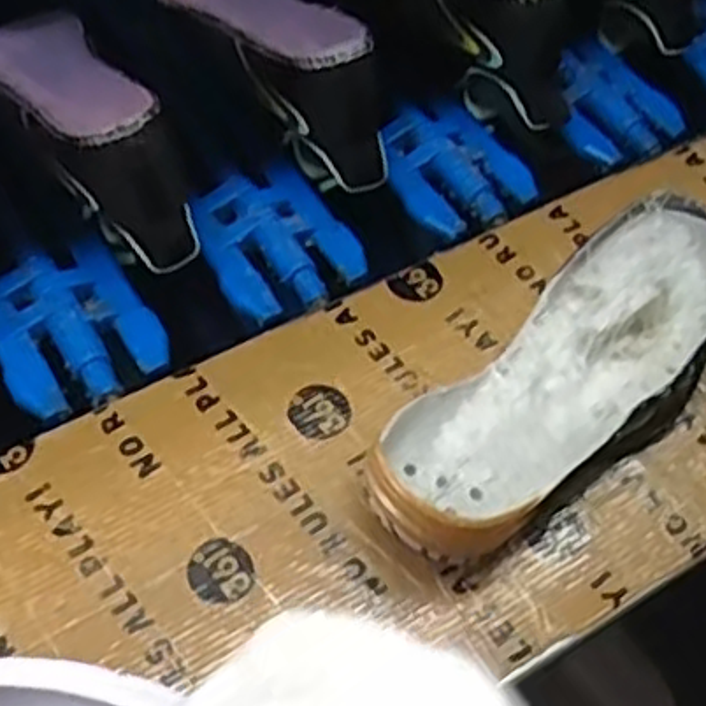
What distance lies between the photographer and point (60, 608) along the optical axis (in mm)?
487

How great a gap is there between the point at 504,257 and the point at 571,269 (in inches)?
2.22

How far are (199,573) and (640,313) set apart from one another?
10.76 inches

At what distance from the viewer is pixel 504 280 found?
2.003ft

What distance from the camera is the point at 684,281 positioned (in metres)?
0.58

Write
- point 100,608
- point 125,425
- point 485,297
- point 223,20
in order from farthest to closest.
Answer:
1. point 223,20
2. point 485,297
3. point 125,425
4. point 100,608

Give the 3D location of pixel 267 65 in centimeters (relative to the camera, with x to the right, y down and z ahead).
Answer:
(-5.2, -17.8, 63.5)

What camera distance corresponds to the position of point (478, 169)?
27.94 inches

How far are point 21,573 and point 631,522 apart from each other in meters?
0.31

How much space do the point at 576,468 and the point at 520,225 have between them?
183 millimetres

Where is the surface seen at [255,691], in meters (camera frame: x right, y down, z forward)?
(-0.023, 0.078, 0.236)

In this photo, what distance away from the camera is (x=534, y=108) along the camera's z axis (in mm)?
699

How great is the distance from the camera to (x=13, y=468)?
1.722 feet

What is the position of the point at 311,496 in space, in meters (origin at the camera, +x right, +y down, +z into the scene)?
(-0.021, 0.074, 0.525)

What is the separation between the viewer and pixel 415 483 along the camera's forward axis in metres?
0.50

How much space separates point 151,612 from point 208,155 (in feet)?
1.13

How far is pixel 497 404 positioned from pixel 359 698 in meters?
0.31

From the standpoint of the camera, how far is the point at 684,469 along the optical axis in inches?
21.56

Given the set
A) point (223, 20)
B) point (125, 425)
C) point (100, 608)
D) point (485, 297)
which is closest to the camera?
point (100, 608)

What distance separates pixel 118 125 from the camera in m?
0.56

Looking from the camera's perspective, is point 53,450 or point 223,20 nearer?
point 53,450

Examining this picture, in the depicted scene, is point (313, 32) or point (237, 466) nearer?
point (237, 466)

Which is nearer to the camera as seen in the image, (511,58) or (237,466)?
(237,466)
